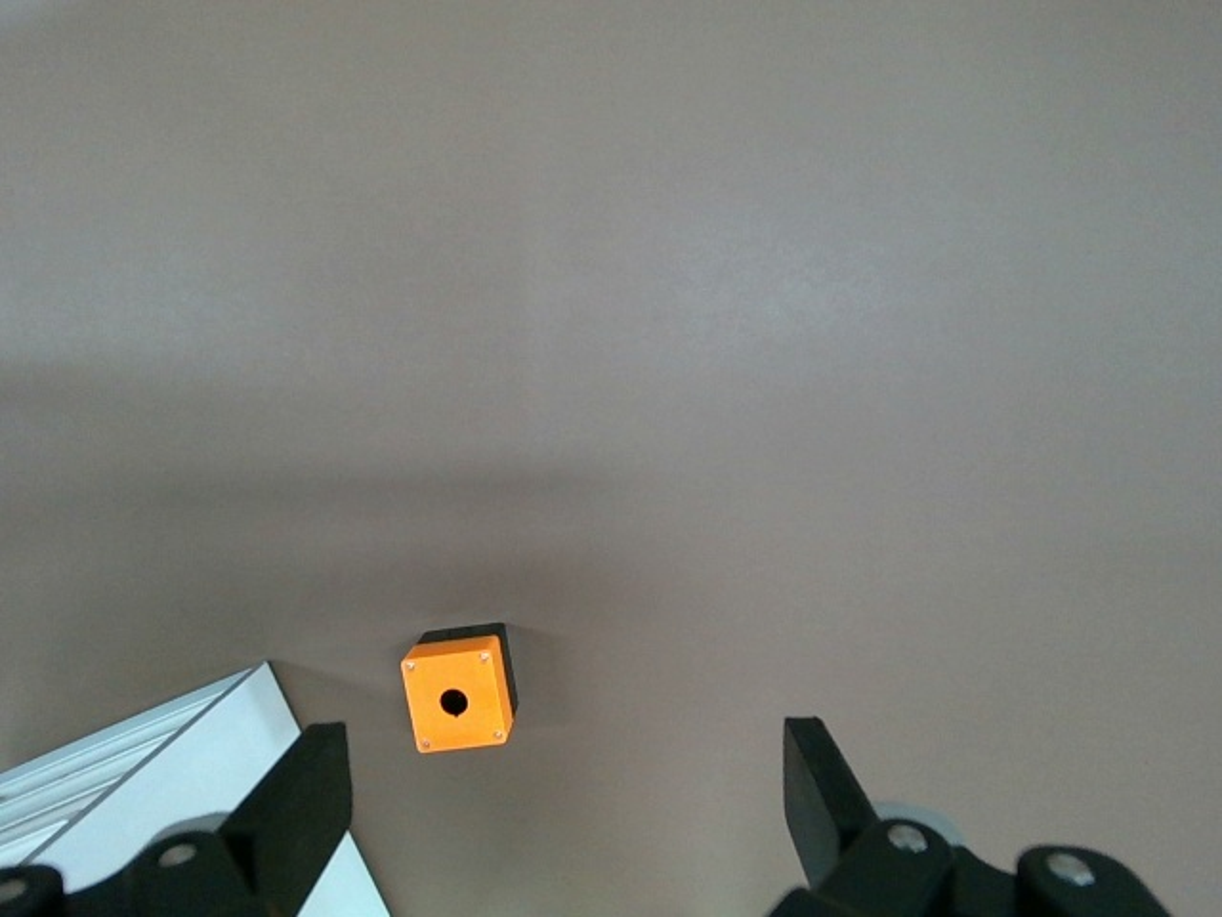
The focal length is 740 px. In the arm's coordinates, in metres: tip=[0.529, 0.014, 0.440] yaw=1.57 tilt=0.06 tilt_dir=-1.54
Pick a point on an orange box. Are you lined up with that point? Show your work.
Orange box: at (461, 688)
Going straight down, the gripper lands at: (629, 469)
Error right in the image ≈ -0.131 m
Error up in the image ≈ -0.163 m
Image right, in the arm's axes = (cos(yaw), sin(yaw)) = (cos(1.57), sin(1.57)) = (0.001, 1.000)
Image up, in the arm's axes = (-sin(yaw), cos(yaw)) = (-1.000, 0.001)
Move = error right * image right + error up * image up = -0.131 * (0.001, 1.000) + (-0.163) * (-1.000, 0.001) = (0.163, -0.131) m
New position = tip + move = (0.529, 0.014) + (0.163, -0.131) = (0.692, -0.117) m
Distance to move = sqrt(0.163^2 + (-0.131)^2) = 0.209 m
Lined up (within 0.02 m)? 0.209 >= 0.02, so no
